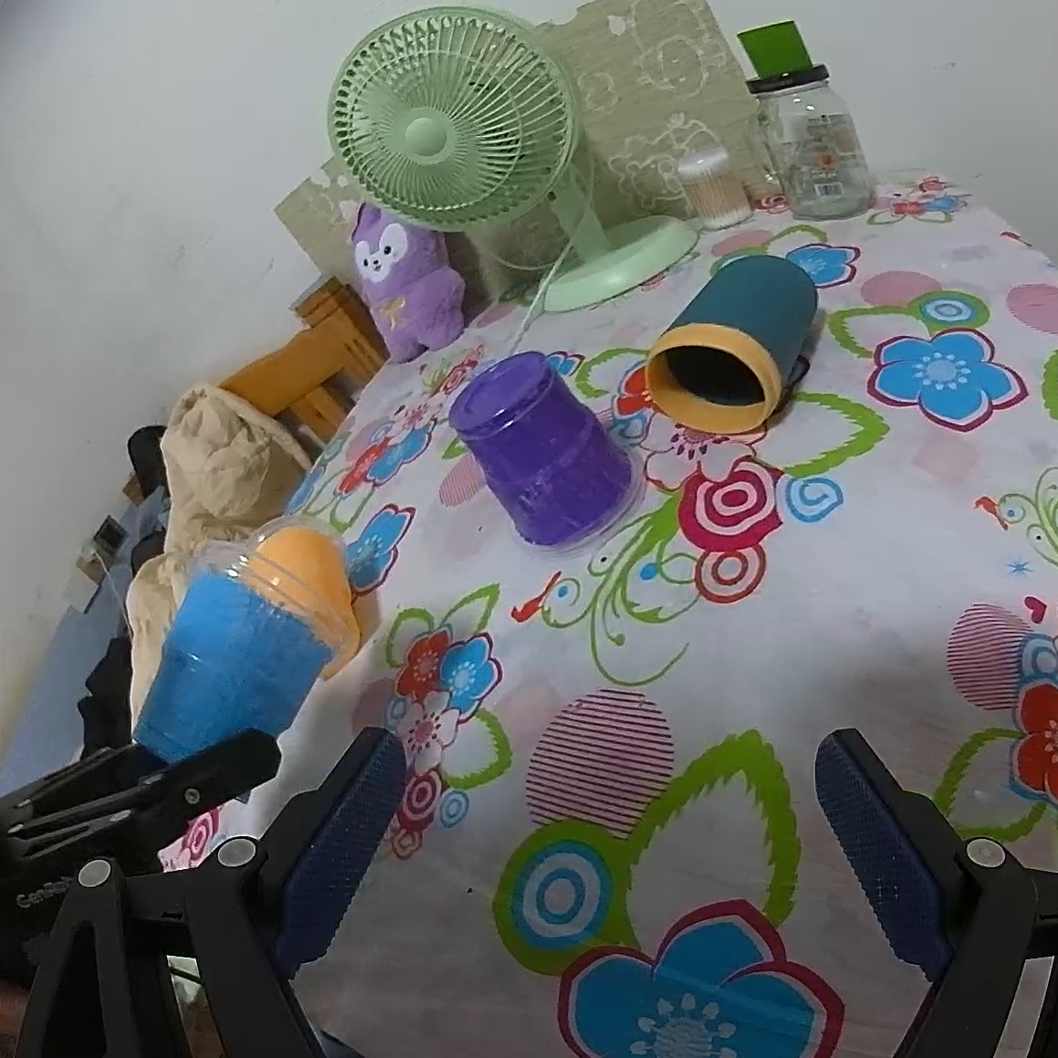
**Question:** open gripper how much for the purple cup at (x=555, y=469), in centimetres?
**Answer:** 6 centimetres.

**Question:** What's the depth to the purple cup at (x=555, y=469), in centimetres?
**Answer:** 24 centimetres.

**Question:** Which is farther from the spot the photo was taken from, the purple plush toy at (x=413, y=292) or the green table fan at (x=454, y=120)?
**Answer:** The purple plush toy.

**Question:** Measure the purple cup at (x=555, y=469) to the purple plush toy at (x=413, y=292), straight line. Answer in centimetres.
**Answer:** 46 centimetres.

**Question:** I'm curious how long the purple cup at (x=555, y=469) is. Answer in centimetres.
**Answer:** 9 centimetres.

